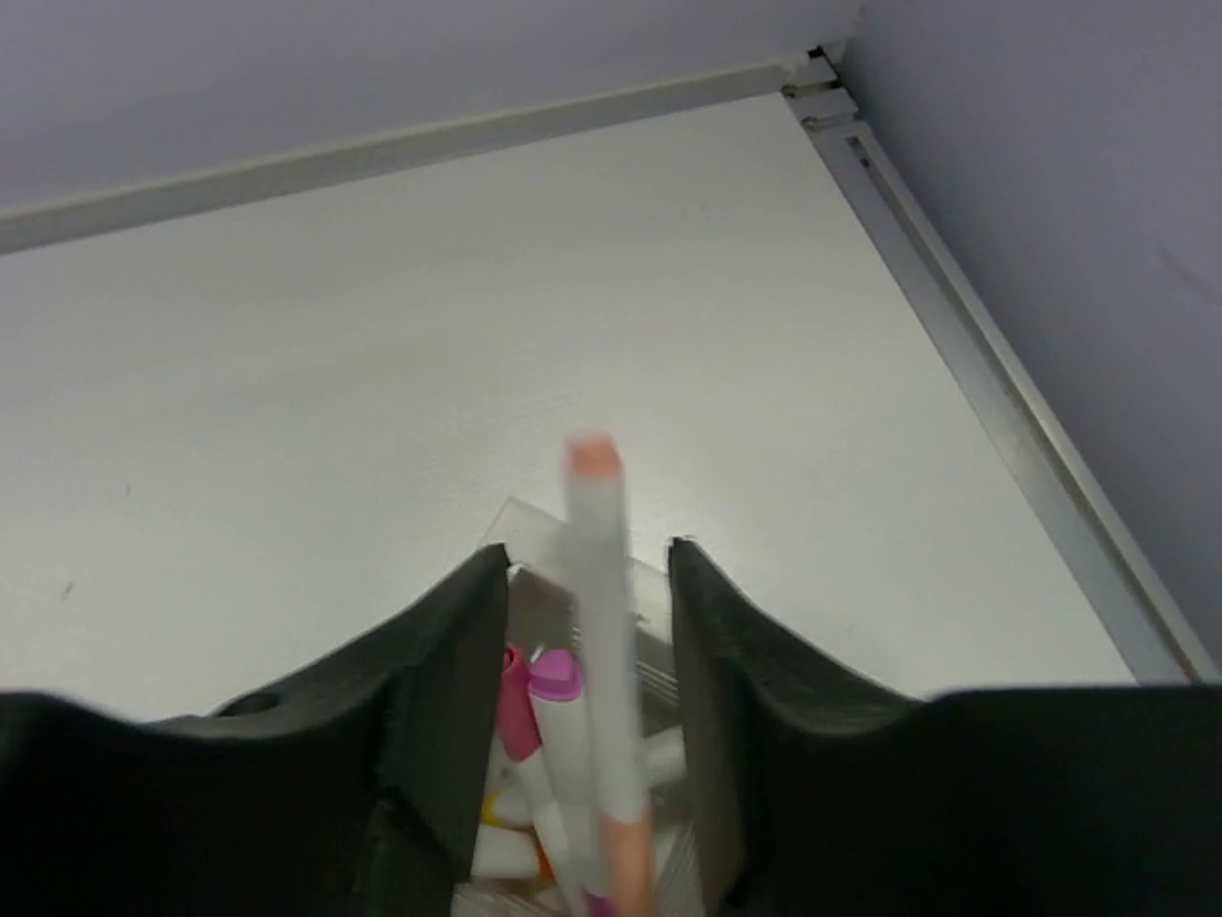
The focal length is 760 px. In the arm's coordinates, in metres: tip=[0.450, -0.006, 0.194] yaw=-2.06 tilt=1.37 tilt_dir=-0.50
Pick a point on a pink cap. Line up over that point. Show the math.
Pink cap: at (554, 673)
Going straight down, the gripper lands at: (587, 615)
Error right in the picture: about -0.008 m
Error up in the picture: about -0.013 m
Picture right, in the arm's axes = (cos(yaw), sin(yaw)) = (cos(-2.06), sin(-2.06)) = (-0.470, -0.883)
Picture up, in the arm's axes = (-sin(yaw), cos(yaw)) = (0.883, -0.470)
Move = error right * picture right + error up * picture up = -0.008 * (-0.470, -0.883) + (-0.013) * (0.883, -0.470) = (-0.008, 0.013) m
Goal = tip + move = (0.450, -0.006) + (-0.008, 0.013) = (0.442, 0.007) m
Distance to move = sqrt((-0.008)^2 + 0.013^2) = 0.015 m
Lined up to begin with (within 0.02 m)? 0.015 < 0.02, so yes
